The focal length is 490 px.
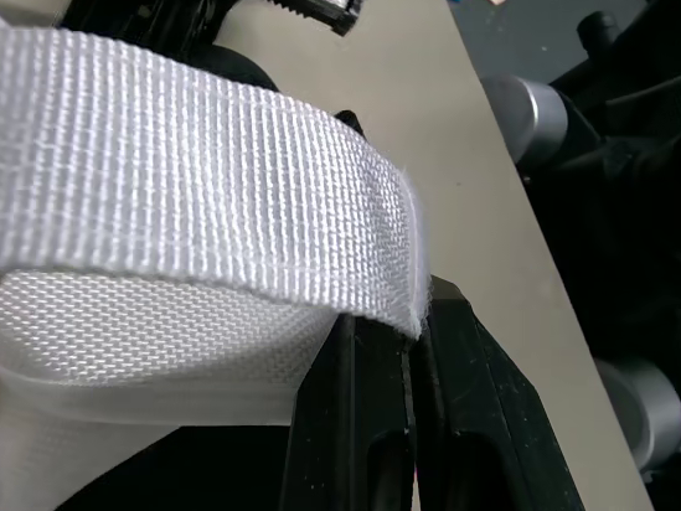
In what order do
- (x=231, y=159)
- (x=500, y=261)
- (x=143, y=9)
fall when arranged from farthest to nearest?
(x=500, y=261)
(x=143, y=9)
(x=231, y=159)

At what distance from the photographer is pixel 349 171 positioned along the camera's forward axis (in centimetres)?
6.8

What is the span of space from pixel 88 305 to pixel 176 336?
20 mm

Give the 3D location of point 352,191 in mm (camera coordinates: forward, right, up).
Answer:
(67, 2, 9)

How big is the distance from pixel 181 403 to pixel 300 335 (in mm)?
29

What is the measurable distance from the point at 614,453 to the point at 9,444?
21.0 centimetres

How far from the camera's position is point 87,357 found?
100 millimetres

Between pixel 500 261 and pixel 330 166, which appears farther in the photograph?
pixel 500 261

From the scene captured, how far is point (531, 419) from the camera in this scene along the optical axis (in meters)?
0.061

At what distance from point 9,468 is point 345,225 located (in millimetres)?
98

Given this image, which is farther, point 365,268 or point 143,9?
point 143,9

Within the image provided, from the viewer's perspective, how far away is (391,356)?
0.215ft

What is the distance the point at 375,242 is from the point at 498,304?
0.149 m

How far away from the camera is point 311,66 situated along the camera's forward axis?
0.215m

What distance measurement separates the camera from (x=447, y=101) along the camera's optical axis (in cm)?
23.4

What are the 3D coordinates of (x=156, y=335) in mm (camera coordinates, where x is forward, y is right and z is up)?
(99, -37, -16)

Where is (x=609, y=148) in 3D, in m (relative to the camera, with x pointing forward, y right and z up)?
(0.332, 0.188, 0.075)

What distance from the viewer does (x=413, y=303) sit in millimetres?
72

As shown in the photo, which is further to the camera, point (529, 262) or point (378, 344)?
point (529, 262)

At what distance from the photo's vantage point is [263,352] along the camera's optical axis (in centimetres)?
10.0

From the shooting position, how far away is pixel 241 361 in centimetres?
10.0

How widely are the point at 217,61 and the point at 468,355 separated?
0.477ft

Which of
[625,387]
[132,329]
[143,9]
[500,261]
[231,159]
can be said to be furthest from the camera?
[625,387]
